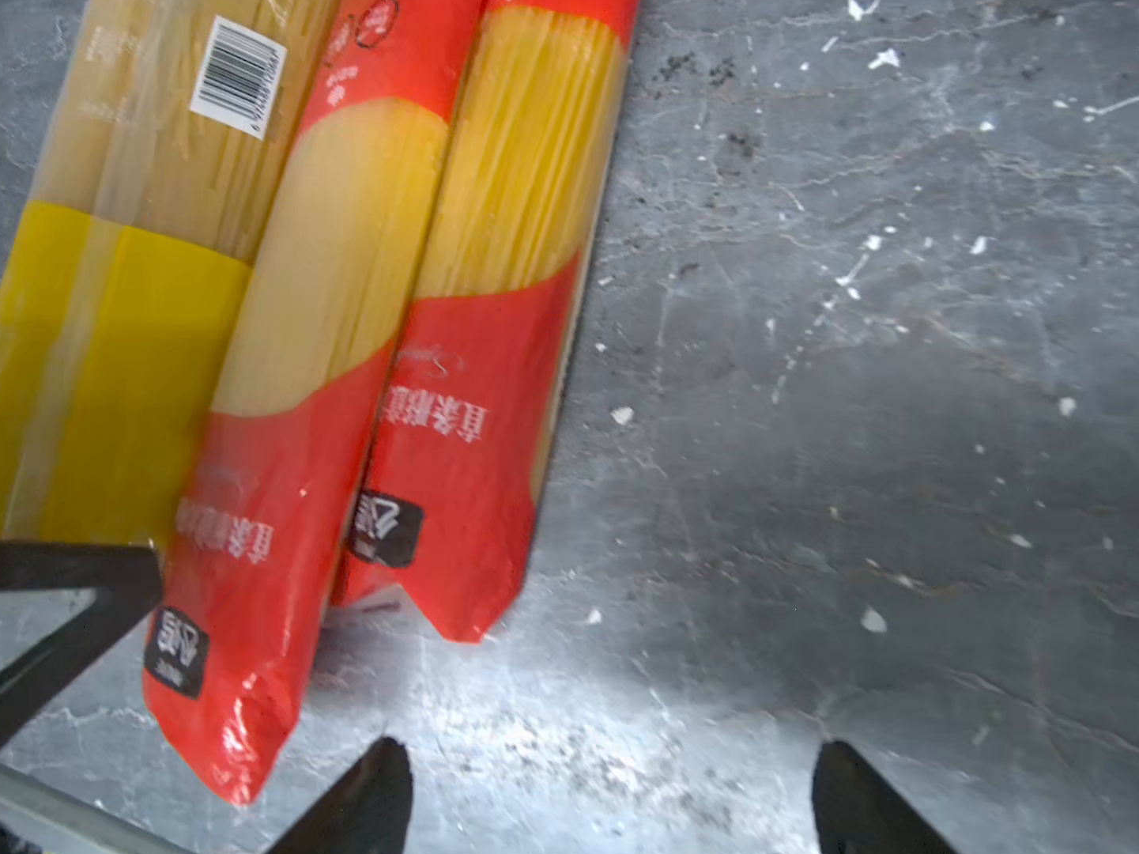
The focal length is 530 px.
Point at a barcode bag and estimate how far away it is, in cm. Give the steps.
Pixel: (438, 546)
Edge pixels: (419, 281), (576, 319)
Span in pixels = √((576 − 419)² + (319 − 281)²) = 162 px
Actual span ≈ 5.5 cm
Distance = focal length × actual span ÷ span in pixels = 530 × 5.5 ÷ 162 = 18.0 cm
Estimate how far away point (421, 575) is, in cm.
17.3
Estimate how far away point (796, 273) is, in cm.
20.3
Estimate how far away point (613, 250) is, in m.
0.21
